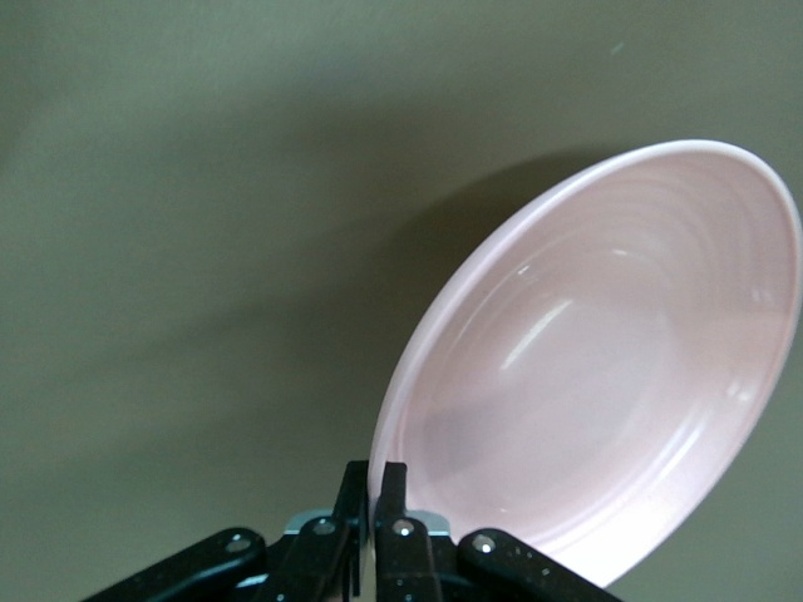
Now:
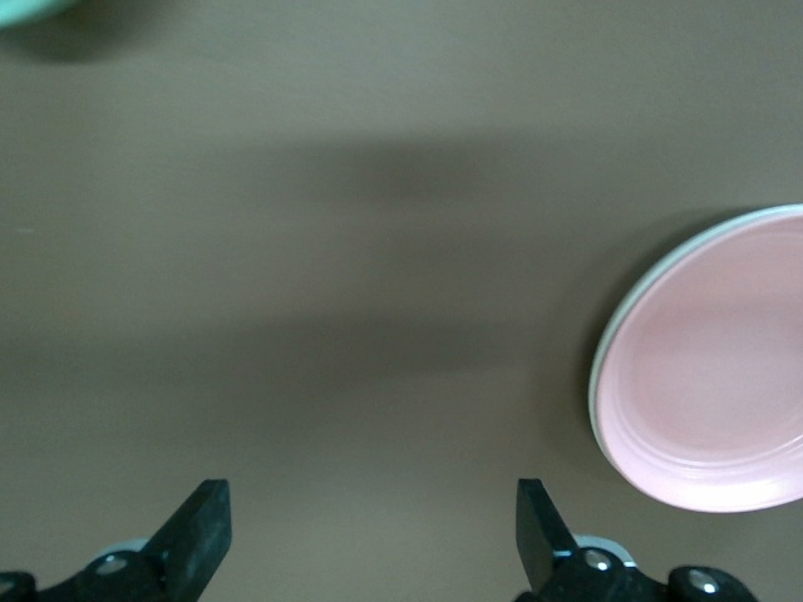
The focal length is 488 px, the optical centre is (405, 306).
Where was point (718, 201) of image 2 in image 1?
out of view
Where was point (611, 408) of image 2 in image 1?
out of view
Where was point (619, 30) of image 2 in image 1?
out of view
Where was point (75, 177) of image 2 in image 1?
out of view
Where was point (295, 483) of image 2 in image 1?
out of view
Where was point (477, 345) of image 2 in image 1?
out of view
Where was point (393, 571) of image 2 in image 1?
out of view
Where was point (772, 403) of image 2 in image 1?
out of view
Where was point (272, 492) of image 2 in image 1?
out of view
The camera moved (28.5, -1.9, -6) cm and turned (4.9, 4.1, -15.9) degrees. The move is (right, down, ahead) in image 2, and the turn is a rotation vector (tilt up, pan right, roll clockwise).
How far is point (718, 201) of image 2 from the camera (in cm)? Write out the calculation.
Match in image 1: out of view, so can't triangulate
Estimated depth ≈ 26.8 cm
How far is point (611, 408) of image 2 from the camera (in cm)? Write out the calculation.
Match in image 1: out of view, so can't triangulate
Estimated depth ≈ 29.8 cm
